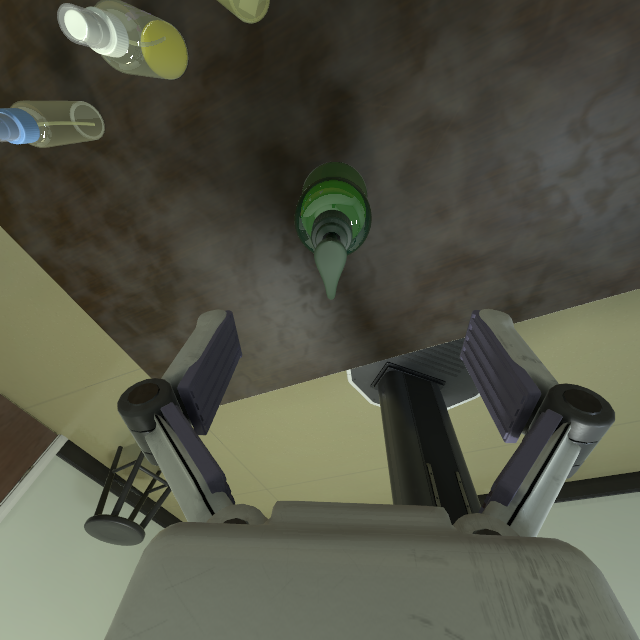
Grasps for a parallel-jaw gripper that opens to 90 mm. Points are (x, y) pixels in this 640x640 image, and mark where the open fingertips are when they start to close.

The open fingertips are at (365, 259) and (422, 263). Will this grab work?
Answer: No

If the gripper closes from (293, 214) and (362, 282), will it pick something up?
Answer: Yes

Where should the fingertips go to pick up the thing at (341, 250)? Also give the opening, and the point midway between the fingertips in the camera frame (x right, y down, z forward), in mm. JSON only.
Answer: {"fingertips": [[302, 255], [359, 256]], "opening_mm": 42, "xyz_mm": [8, -47, 232]}

